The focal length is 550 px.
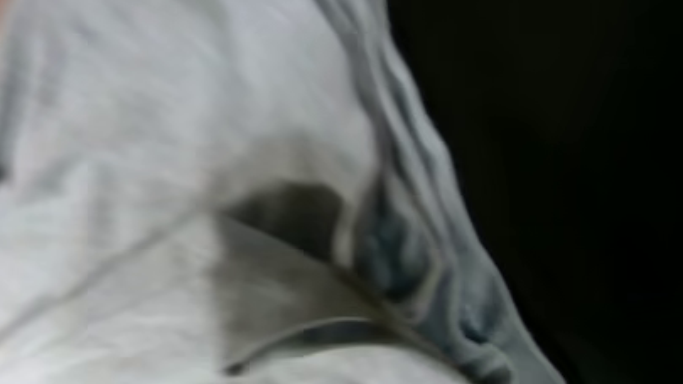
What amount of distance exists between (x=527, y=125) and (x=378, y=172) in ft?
0.12

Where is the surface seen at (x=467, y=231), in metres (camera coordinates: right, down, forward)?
(0.030, 0.010, 0.134)

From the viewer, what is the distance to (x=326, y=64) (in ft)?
0.48

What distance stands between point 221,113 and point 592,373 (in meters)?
0.12

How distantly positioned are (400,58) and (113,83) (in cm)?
9.6

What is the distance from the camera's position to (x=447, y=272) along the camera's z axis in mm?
137

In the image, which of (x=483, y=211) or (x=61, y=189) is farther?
(x=61, y=189)

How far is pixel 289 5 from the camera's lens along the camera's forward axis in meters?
0.15

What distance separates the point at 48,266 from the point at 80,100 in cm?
7.0

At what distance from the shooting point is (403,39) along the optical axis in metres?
0.13

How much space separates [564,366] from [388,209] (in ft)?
0.19

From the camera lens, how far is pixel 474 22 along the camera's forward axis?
12.6cm

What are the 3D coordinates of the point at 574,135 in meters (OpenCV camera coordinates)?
(0.050, -0.012, 0.122)

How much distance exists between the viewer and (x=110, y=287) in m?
0.19

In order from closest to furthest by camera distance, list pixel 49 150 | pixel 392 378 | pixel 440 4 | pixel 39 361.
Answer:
pixel 440 4, pixel 392 378, pixel 49 150, pixel 39 361

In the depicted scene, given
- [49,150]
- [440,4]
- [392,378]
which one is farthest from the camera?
[49,150]

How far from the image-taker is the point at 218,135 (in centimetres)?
16.2

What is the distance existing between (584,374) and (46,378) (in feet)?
0.68

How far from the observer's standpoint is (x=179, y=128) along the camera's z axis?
16.7 cm

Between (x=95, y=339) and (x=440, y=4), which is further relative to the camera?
(x=95, y=339)

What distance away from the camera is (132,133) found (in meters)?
0.17

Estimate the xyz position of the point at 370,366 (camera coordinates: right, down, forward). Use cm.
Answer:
(0.8, 5.0, 15.6)

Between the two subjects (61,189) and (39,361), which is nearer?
(61,189)
